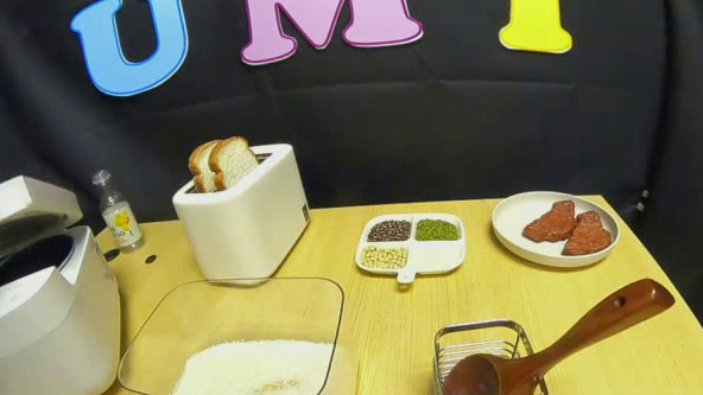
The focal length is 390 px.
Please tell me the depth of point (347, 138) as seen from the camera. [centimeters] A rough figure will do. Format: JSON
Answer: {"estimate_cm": 76}
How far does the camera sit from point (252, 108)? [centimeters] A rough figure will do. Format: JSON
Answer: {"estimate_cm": 75}
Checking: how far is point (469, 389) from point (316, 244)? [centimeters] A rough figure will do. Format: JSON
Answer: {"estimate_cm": 41}
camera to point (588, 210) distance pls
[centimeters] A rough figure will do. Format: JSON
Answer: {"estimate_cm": 53}
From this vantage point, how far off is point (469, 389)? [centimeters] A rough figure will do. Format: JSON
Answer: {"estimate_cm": 24}
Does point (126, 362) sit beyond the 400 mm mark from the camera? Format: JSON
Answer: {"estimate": false}
